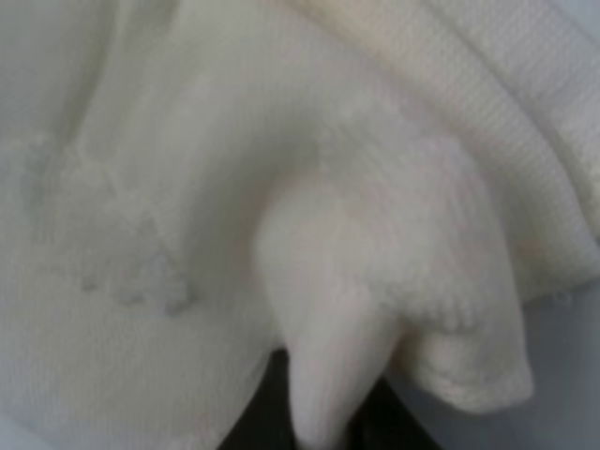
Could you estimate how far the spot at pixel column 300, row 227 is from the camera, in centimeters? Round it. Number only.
10
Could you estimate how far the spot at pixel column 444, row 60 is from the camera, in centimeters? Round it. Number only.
9
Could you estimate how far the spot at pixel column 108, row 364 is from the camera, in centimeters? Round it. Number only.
11
